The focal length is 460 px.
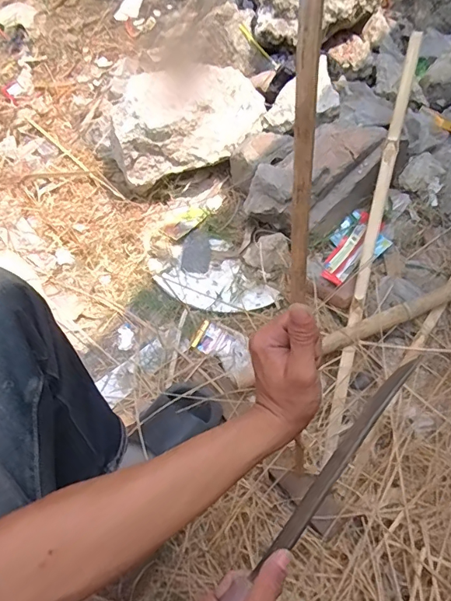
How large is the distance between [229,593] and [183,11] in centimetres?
155.6

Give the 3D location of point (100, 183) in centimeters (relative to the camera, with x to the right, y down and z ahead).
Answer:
(-30.4, -28.6, 110.9)

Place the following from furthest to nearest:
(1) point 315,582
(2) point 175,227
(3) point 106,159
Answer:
(3) point 106,159 > (2) point 175,227 > (1) point 315,582

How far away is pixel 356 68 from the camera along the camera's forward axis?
3.800ft

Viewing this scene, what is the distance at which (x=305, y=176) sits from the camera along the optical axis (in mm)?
279

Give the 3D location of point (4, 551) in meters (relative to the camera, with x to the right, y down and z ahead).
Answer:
(-0.159, 0.180, 0.327)

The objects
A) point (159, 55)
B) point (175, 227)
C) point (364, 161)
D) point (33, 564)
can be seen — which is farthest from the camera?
point (159, 55)

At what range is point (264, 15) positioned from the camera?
1116mm

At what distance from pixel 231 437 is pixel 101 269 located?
696 mm

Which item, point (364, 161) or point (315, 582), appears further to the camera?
point (364, 161)

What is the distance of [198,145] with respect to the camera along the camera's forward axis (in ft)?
3.186

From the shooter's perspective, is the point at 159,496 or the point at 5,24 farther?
the point at 5,24

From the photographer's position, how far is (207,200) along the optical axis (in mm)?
1050

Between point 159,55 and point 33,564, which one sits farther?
point 159,55

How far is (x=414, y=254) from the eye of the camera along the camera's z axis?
37.41 inches

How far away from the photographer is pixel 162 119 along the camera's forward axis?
913 mm

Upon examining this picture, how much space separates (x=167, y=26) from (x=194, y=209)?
2.429ft

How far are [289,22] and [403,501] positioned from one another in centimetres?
106.0

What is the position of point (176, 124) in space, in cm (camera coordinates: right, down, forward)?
(-9.9, -35.8, 92.9)

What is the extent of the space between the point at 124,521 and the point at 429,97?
117.5 centimetres

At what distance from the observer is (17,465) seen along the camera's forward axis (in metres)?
0.386

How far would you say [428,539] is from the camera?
2.179 feet

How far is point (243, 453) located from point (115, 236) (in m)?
0.748
